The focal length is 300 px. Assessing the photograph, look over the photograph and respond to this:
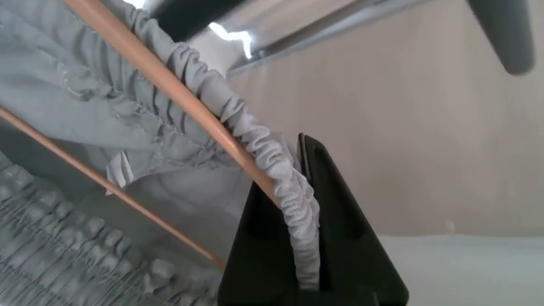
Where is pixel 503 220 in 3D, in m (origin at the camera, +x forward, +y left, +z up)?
(0.901, -0.685, -0.200)

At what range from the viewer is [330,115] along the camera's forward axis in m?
1.22

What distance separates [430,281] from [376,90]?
0.68 meters

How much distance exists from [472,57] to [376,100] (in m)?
0.31

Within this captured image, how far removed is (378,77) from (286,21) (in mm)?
575

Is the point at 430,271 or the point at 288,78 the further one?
the point at 288,78

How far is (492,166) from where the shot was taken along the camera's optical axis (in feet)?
3.02

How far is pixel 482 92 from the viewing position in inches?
36.49

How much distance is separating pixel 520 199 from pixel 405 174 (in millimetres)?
317

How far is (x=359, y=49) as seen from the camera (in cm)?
114.8

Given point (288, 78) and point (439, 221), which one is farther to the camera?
point (288, 78)

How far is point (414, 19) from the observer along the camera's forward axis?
3.389 feet

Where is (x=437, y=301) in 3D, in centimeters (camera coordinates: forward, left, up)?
(97.8, -53.4, -48.1)

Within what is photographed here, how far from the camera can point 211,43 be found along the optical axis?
151.4 cm

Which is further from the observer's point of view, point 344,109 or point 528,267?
point 344,109

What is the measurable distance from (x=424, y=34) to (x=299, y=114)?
0.54 metres

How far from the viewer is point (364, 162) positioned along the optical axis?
1.14 metres

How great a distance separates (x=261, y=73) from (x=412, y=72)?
659 millimetres

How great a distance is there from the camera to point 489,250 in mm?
914

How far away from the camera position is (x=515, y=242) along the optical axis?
0.88 metres

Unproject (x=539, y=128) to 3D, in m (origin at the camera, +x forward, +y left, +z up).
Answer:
(0.854, -0.751, 0.068)
